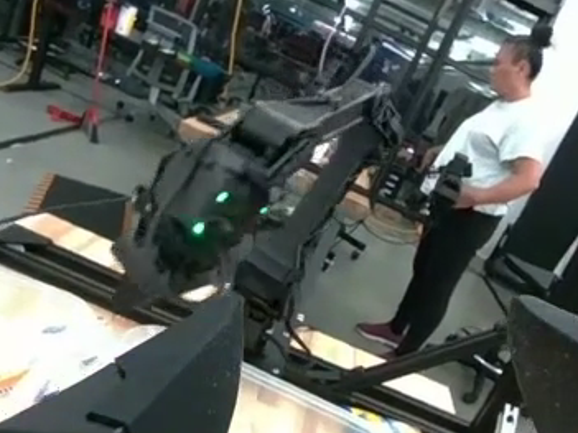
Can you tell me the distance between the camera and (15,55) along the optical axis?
4.67 meters

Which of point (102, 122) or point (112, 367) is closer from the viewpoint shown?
point (112, 367)

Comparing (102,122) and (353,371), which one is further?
(102,122)

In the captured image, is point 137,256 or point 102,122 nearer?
point 137,256

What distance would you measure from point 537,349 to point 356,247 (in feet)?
12.71

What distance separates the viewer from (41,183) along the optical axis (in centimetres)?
294.6

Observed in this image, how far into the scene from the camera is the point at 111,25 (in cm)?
399.1

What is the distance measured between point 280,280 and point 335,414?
0.24 m

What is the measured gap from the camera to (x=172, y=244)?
0.49 metres

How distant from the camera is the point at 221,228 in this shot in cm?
49.4

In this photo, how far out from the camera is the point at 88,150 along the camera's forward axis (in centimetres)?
369.5

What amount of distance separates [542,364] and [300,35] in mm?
4621

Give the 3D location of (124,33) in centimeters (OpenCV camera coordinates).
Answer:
(-120.3, -134.3, 403.9)

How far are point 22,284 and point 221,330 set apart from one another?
464 mm

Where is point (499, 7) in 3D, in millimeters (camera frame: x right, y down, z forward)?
(1955, -1936, 4825)

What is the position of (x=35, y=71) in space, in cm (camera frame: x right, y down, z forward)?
(-192.6, -110.4, 422.3)

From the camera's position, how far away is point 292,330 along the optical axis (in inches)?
31.71

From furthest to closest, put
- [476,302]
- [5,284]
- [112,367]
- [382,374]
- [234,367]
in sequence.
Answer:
[476,302] → [382,374] → [5,284] → [234,367] → [112,367]

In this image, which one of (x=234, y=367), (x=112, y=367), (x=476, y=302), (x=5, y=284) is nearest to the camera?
(x=112, y=367)

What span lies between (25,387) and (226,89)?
4.00 meters

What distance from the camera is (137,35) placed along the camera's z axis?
13.338 feet

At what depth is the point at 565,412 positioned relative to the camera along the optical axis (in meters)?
0.08

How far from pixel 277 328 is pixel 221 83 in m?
3.68
